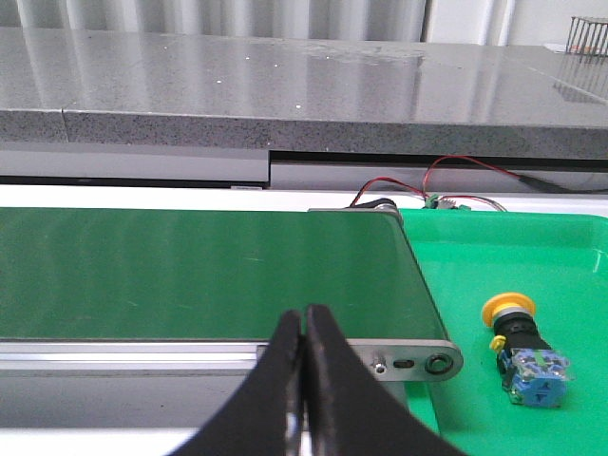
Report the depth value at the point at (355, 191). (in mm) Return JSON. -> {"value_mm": 585}
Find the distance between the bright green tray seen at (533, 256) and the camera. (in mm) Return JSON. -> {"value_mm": 461}
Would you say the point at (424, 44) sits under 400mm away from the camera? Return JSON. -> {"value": false}
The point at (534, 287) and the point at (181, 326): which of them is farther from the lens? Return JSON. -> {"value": "point at (534, 287)"}
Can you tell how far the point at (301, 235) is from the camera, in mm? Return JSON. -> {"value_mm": 361}
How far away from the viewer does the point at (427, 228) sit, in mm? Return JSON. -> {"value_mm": 470}
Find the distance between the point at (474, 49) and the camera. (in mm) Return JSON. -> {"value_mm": 977}
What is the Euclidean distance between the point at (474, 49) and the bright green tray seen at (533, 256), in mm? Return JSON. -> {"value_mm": 656}
